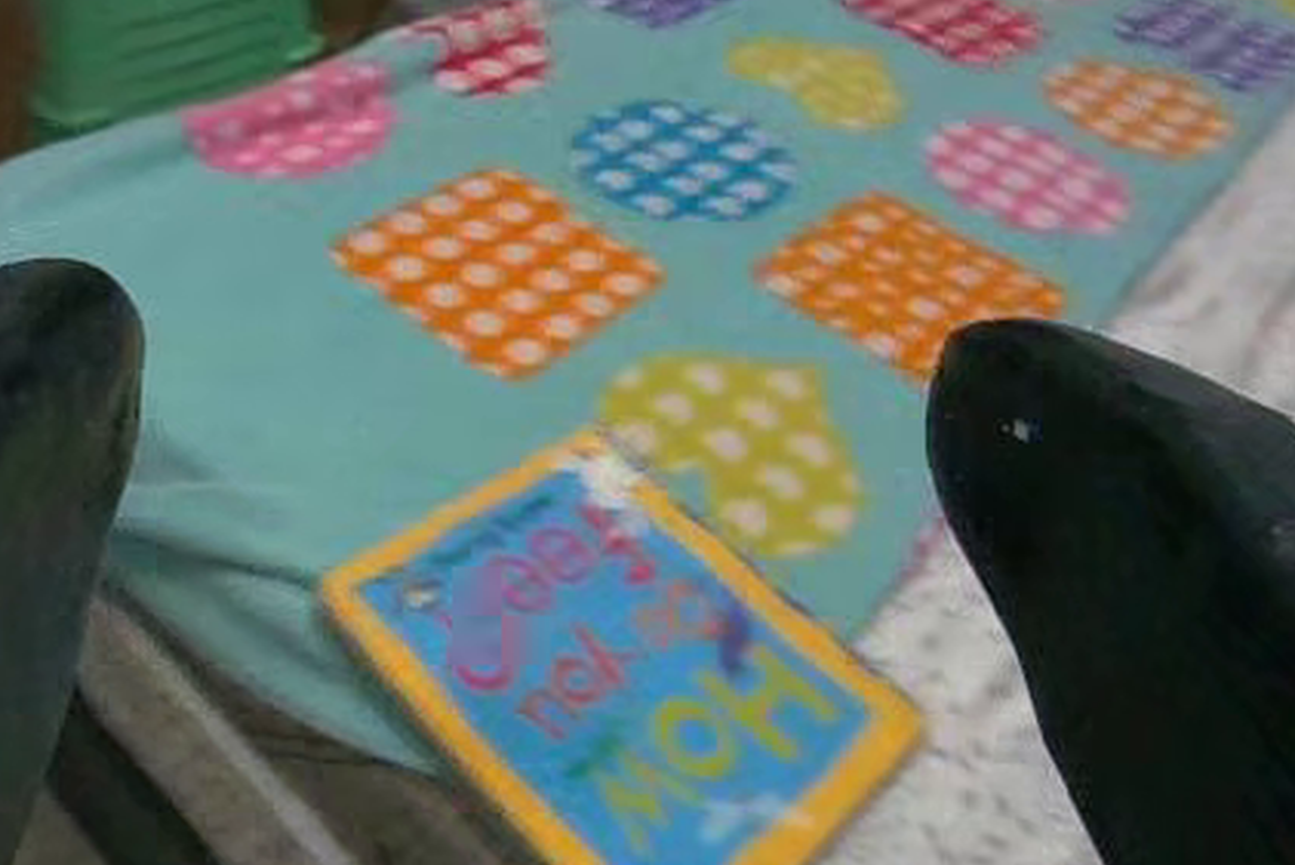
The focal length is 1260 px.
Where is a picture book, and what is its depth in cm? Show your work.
Pixel: (622, 684)
Opposite edges: (432, 518), (806, 863)
Span in pixels = √((806 − 432)² + (863 − 518)²) = 509 px
Real span ≈ 18.4 cm
Depth = focal length × real span / span in pixels = 1260 × 18.4 / 509 = 45.5 cm
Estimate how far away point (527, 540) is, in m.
0.513
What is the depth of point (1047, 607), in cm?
8.6
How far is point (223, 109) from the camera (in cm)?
73.8
